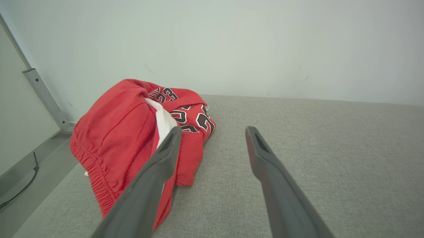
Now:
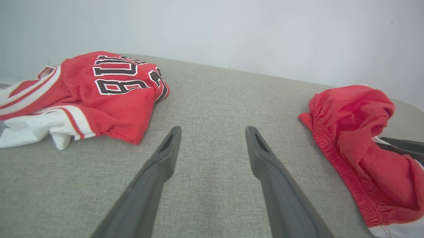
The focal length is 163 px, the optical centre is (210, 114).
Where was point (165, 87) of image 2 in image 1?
[212, 124]
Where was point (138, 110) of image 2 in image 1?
[194, 149]
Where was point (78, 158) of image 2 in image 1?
hidden
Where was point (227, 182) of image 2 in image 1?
hidden
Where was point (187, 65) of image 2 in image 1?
[229, 99]
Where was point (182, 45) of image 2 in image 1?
[221, 79]
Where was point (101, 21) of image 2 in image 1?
[154, 68]
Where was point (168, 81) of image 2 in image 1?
[214, 117]
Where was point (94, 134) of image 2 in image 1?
hidden
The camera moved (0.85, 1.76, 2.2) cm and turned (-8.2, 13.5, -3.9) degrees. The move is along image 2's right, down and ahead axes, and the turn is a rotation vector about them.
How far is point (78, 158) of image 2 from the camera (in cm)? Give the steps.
Same point in image 1: hidden, so can't triangulate
Estimated depth ≈ 17.0 cm
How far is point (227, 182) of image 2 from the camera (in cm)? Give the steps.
Same point in image 1: hidden, so can't triangulate
Estimated depth ≈ 17.4 cm
